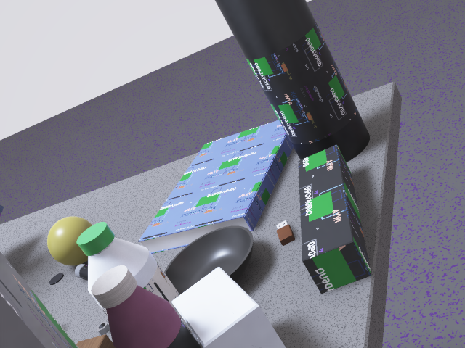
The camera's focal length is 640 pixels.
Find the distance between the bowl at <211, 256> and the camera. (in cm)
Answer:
Its depth is about 69.7cm.
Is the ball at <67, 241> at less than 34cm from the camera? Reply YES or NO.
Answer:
NO
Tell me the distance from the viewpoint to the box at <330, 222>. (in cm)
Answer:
It's roughly 57.4cm from the lens.
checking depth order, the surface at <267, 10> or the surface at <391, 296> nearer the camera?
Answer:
the surface at <267, 10>
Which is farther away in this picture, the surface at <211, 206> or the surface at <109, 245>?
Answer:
That's the surface at <211, 206>.
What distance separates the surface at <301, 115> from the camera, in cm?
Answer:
Approximately 71.9cm.
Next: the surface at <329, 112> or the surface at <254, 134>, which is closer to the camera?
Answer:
The closer one is the surface at <329, 112>.
